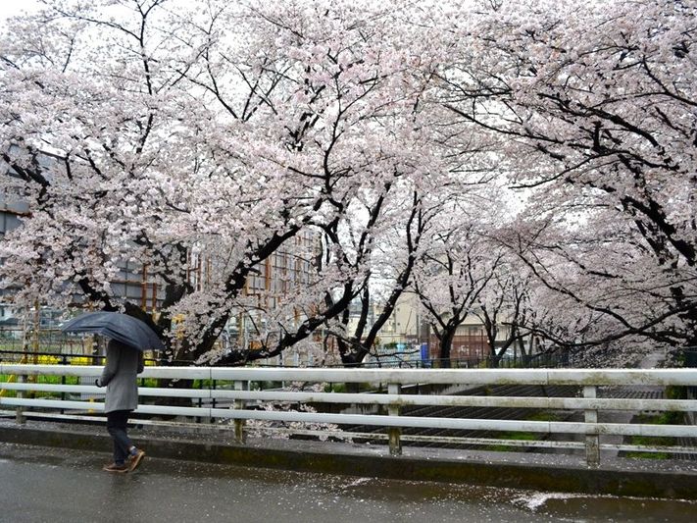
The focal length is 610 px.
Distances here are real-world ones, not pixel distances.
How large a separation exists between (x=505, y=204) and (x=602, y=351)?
16.0 meters

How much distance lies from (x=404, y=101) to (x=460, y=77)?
1.20 metres

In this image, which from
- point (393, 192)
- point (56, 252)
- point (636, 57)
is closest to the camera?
point (636, 57)

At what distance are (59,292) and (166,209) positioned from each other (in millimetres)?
3541

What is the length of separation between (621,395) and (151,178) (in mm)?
22860

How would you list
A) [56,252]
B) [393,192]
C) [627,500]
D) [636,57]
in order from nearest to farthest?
[627,500] < [636,57] < [56,252] < [393,192]

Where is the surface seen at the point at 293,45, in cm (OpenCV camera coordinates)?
(-119, -469, 1325)

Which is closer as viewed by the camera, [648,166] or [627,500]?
[627,500]

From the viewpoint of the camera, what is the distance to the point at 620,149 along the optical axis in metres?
9.76

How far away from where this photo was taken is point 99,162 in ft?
46.5

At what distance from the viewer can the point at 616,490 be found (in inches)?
211

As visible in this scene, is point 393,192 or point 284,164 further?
point 393,192

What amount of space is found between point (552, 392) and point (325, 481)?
30080 millimetres

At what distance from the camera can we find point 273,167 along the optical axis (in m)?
11.6

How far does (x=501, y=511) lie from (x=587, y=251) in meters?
12.7

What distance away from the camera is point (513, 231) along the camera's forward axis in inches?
551

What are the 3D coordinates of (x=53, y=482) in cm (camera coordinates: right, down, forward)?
(-306, 229, 637)

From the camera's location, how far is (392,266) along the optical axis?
71.6ft

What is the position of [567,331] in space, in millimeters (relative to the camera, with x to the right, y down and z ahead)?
(13327, 4243, 36820)

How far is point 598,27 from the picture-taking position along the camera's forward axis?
30.0 feet

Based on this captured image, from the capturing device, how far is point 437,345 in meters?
45.4

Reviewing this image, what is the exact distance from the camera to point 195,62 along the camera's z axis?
1397 centimetres

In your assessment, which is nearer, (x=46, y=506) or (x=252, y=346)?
(x=46, y=506)
